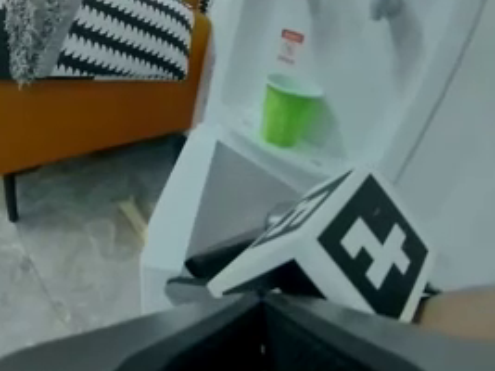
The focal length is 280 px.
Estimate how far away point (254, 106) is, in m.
0.416
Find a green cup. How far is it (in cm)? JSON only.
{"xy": [293, 99], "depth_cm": 30.7}
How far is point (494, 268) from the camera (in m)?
0.505
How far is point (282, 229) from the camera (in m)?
0.127
